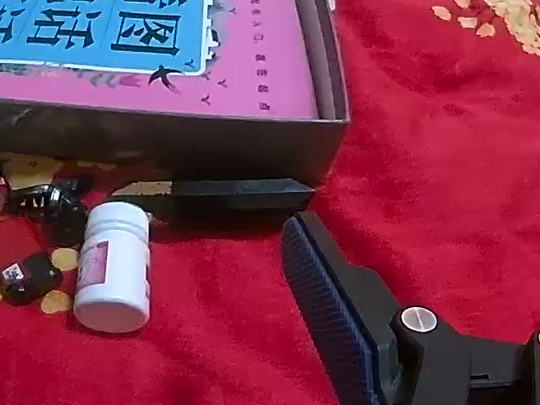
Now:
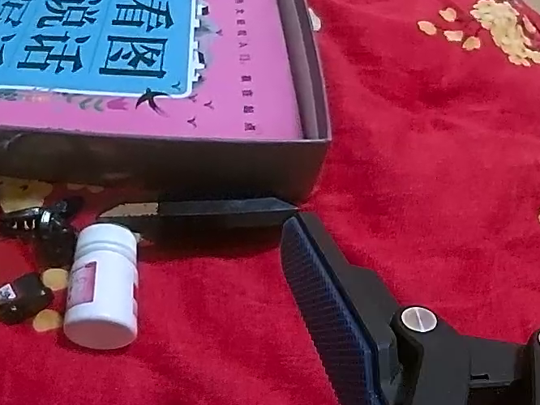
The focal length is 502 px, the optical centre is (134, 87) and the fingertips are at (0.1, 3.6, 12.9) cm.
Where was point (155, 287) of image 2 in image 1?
[167, 268]
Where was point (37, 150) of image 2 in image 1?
[47, 125]
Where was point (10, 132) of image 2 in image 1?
[19, 107]
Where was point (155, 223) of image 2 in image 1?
[168, 202]
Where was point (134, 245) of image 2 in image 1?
[146, 224]
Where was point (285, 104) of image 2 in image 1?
[300, 84]
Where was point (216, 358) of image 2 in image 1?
[229, 343]
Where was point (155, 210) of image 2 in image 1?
[168, 189]
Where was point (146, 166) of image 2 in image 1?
[159, 143]
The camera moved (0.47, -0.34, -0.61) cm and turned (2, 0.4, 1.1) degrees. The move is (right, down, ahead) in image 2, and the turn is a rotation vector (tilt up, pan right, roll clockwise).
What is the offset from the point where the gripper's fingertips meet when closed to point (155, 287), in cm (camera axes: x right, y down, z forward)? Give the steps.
Same point in image 1: (167, 268)
Lens distortion: too large to triangulate
Depth ≈ 19.5 cm
Right of the camera ≈ 0.8 cm
Down from the camera ≈ 8.2 cm
From the fingertips = (right, down, depth) − fingertips = (0.8, 8.2, 19.5) − (0.1, 3.6, 12.9) = (0.7, 4.6, 6.6) cm
Is that point where the fingertips would close? no
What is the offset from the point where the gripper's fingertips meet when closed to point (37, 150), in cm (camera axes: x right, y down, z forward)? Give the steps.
Same point in image 1: (47, 125)
Lens distortion: small
Corrected for the turn = (47, 125) rotated by (-2, -0.4, -1.1) degrees = (44, 144)
Disparity in x = 44 − 37 = 7 px, too small to triangulate
Depth ≈ 22.4 cm
Right of the camera = (x − centre x) × depth ÷ focal length = (37 − 134) × 22.4 ÷ 502 = -4.3 cm
Down from the camera = (y − centre y) × depth ÷ focal length = (150 − 87) × 22.4 ÷ 502 = 2.8 cm
From the fingertips = (right, down, depth) − fingertips = (-4.3, 2.8, 22.4) − (0.1, 3.6, 12.9) = (-4.4, -0.8, 9.5) cm
Is that point where the fingertips would close? no
